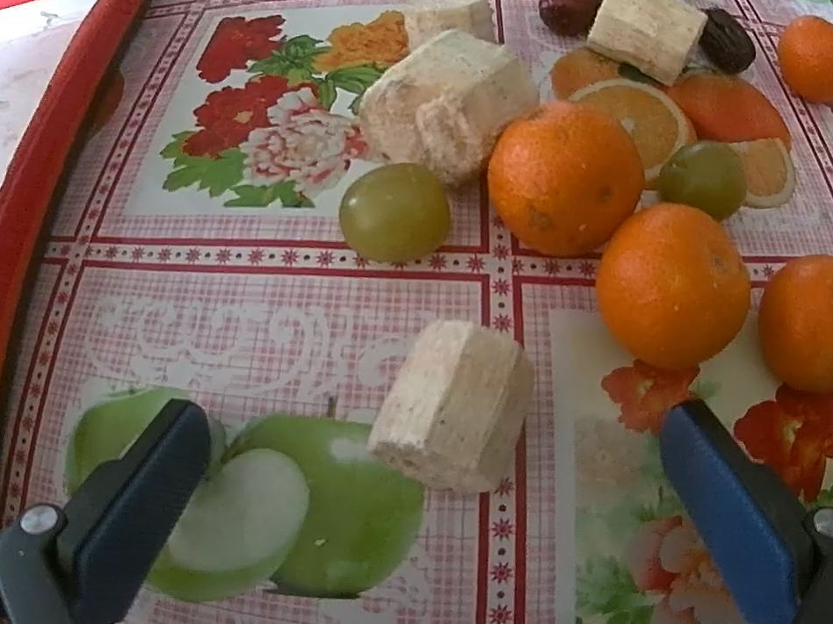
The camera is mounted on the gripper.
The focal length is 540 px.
### In the image, which direction should the green grape-like fruit near (394, 211) be nudged to increase its distance from the pale cut cylinder near (643, 27), left or right?
Left

### If the green grape-like fruit near (394, 211) and the pale cut cylinder near (643, 27) were packed in a box in reverse order from how the photo shows them, which side would the green grape-like fruit near (394, 211) be on, right or left?
Right

